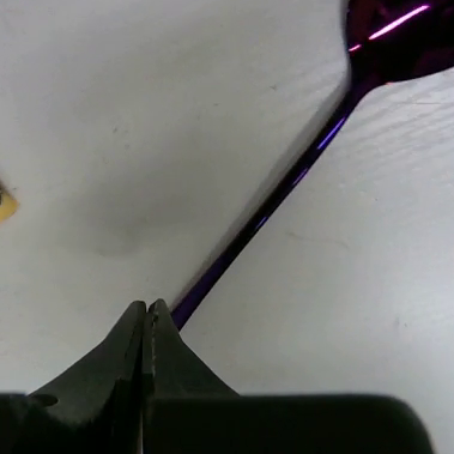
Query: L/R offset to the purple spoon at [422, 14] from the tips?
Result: Something like 68 millimetres right.
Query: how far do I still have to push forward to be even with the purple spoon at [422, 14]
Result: 36 millimetres or so.
